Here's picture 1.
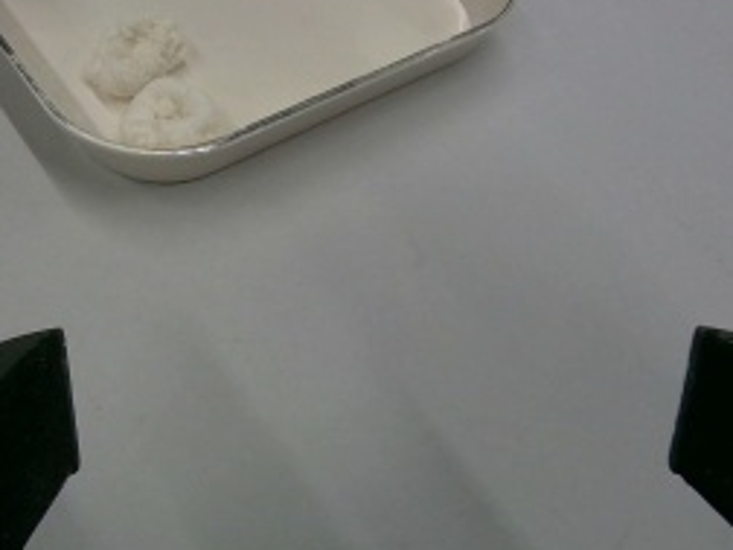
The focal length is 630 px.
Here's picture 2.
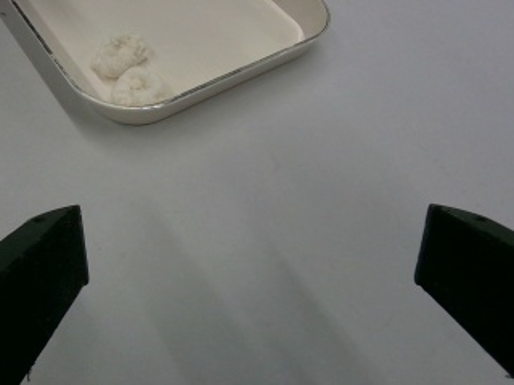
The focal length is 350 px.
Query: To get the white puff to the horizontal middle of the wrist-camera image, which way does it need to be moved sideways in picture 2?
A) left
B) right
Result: B) right
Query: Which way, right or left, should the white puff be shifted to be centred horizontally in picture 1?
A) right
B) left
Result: A) right
